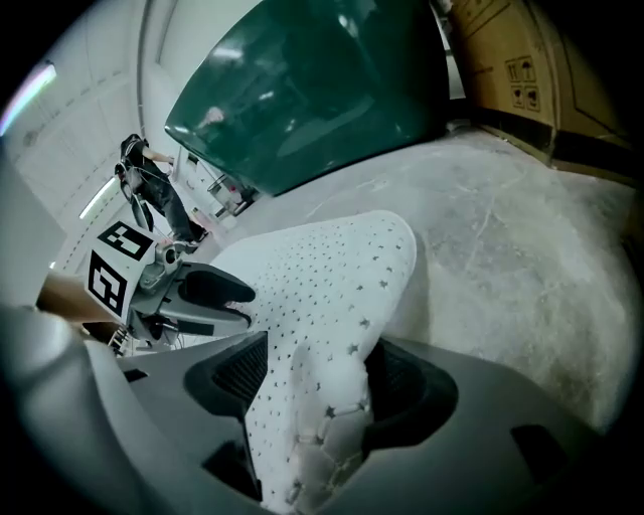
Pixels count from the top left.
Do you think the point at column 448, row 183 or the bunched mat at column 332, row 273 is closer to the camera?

bunched mat at column 332, row 273

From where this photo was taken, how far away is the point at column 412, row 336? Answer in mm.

104

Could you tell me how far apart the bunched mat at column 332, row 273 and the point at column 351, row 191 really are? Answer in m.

0.228

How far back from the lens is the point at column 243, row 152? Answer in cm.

45.0

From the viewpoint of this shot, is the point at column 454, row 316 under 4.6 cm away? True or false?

false

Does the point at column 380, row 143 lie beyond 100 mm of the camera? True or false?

true

